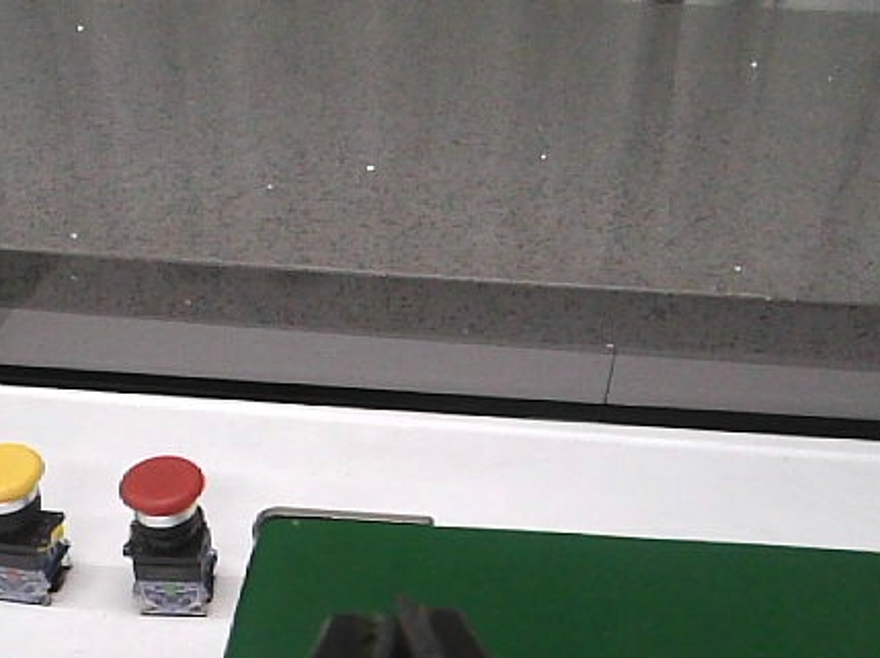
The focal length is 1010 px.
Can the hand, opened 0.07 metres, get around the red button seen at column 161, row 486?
Yep
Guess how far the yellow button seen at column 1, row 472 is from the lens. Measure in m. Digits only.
0.471
